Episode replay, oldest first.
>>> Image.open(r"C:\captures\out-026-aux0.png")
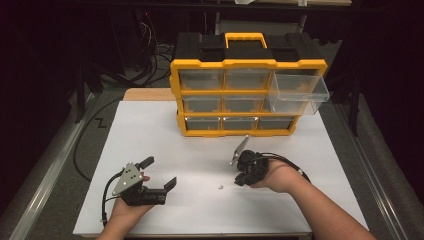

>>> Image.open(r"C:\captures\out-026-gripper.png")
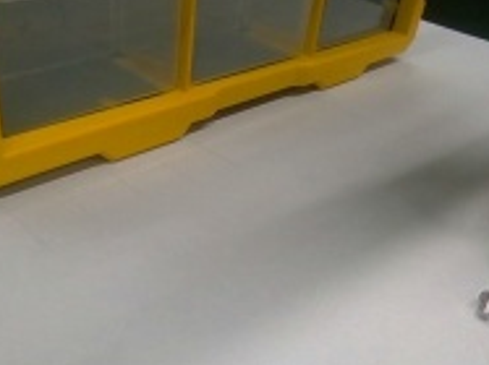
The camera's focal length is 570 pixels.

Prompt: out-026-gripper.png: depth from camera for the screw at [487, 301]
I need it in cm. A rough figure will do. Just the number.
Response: 25

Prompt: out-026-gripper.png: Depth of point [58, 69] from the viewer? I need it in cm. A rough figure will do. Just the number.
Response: 27

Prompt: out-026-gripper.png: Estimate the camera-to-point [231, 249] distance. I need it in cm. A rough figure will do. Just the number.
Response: 26

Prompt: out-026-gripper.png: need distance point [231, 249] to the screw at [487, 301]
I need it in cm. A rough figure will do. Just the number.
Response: 11

